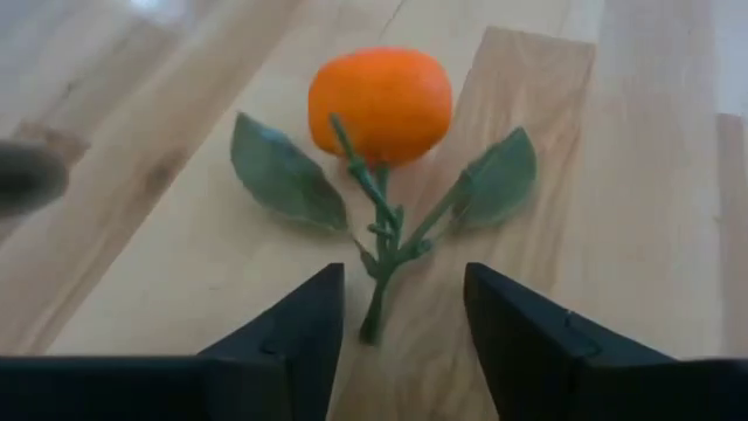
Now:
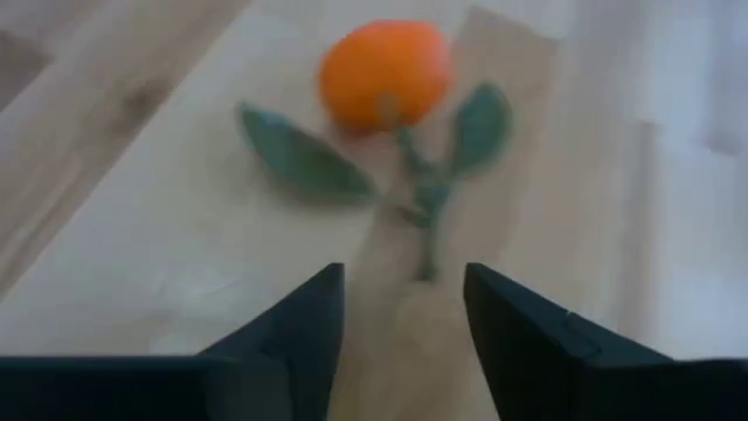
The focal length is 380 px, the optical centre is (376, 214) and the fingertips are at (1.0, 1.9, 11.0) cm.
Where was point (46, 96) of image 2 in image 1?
[81, 179]
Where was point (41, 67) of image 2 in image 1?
[80, 154]
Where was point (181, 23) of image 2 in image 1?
[200, 96]
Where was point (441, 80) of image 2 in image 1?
[440, 111]
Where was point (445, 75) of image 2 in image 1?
[446, 105]
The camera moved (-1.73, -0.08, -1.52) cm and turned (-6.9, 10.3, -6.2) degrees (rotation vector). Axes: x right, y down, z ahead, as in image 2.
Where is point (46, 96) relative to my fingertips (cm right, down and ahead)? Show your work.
Same point in image 1: (81, 179)
Lens distortion: small
Corrected for the turn = (81, 179) rotated by (6.9, -10.3, 6.2) degrees = (-49, 78)
Disparity in x = -49 - 46 = -95 px
Pixels from centre = -49 - 376 = -425 px
Depth = (focal length × move right - pixels from centre × move ahead) / disparity = (380 × (-1.73) - (-425) × (-1.52)) / (-95) = (-657.4 - 646) / (-95) = -1303.4 / (-95) = 13.7 cm
Right of the camera ≈ -12.1 cm
Down from the camera ≈ -4.3 cm
From the fingertips = (right, down, depth) - fingertips = (-12.1, -4.3, 13.7) - (1.0, 1.9, 11.0) = (-13.1, -6.2, 2.7) cm
Between the fingers? no
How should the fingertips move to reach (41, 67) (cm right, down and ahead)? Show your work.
Same point in image 1: (80, 154)
Lens distortion: small
Corrected for the turn = (80, 154) rotated by (6.9, -10.3, 6.2) degrees = (-50, 46)
Disparity in x = -50 - 41 = -91 px
Pixels from centre = -50 - 376 = -426 px
Depth = (focal length × move right - pixels from centre × move ahead) / disparity = (380 × (-1.73) - (-426) × (-1.52)) / (-91) = (-657.4 - 647.52) / (-91) = -1304.92 / (-91) = 14.3 cm
Right of the camera ≈ -12.8 cm
Down from the camera ≈ -5.6 cm
From the fingertips = (right, down, depth) - fingertips = (-12.8, -5.6, 14.3) - (1.0, 1.9, 11.0) = (-13.8, -7.5, 3.3) cm
Between the fingers? no
